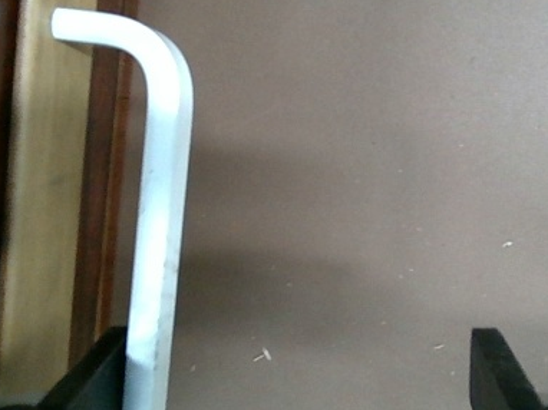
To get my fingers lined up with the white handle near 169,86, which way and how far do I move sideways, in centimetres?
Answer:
left 3.0
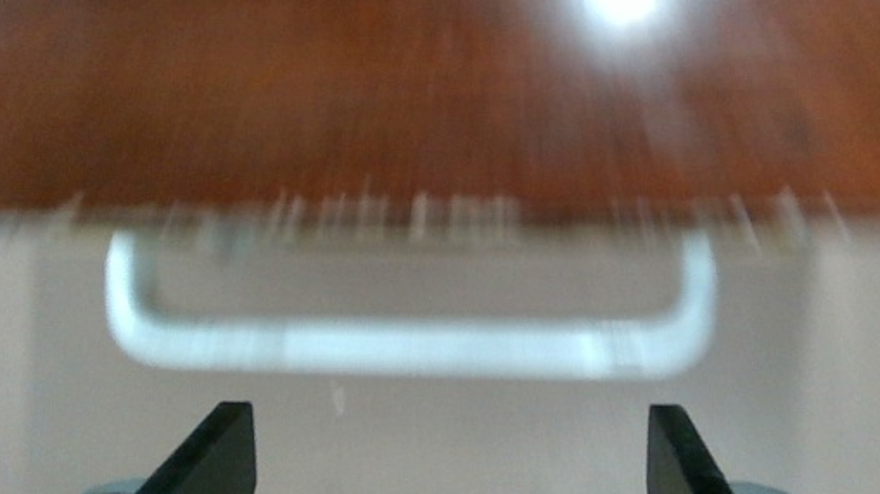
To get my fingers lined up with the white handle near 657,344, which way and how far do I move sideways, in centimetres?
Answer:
right 5.4
